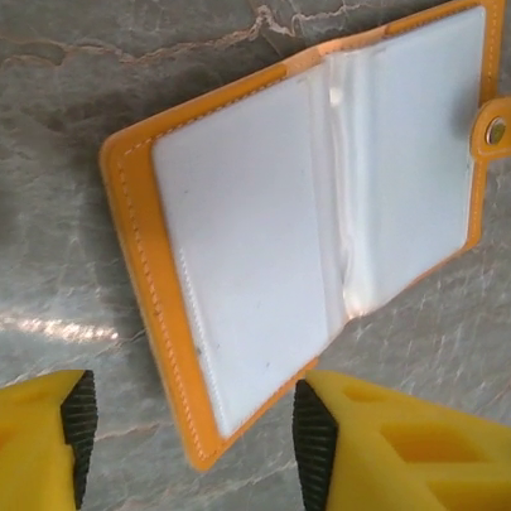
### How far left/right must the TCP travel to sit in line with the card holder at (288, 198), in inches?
Approximately 1.0 inches to the right.

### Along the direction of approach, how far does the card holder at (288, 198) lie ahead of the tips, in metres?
Close to 0.060 metres.

